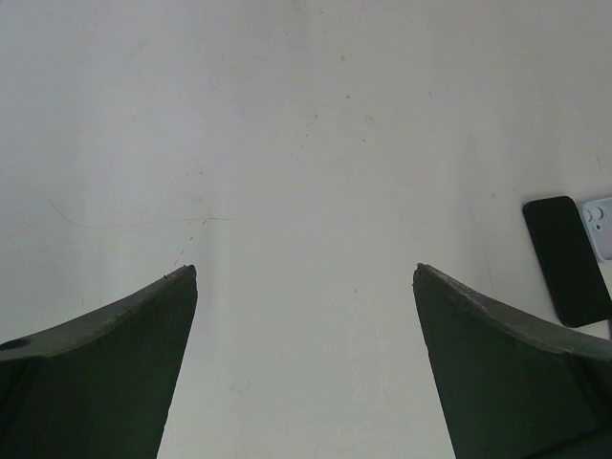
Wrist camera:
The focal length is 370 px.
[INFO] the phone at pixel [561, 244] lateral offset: 29.5 centimetres right.
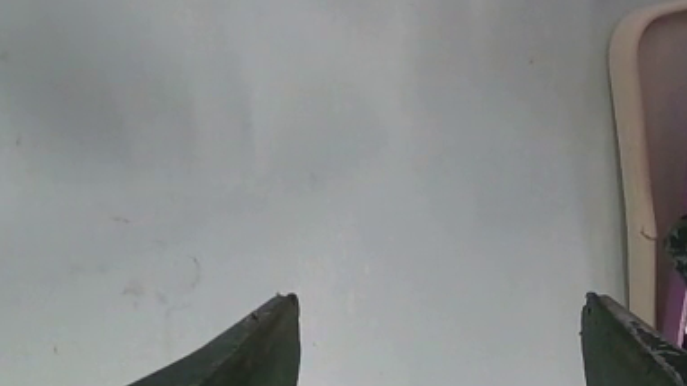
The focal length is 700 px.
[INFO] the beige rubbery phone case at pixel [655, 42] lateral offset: 6.8 centimetres right.
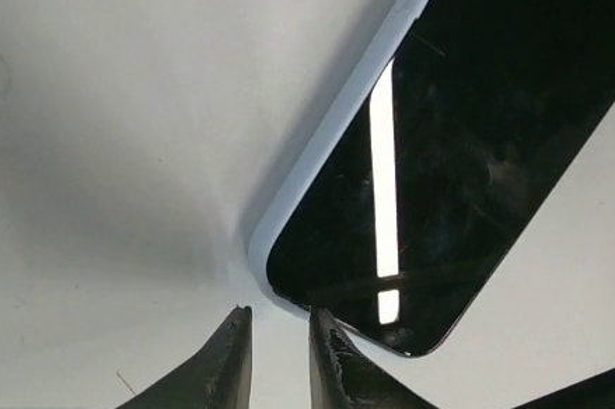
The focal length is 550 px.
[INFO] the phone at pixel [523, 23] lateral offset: 7.0 centimetres right.
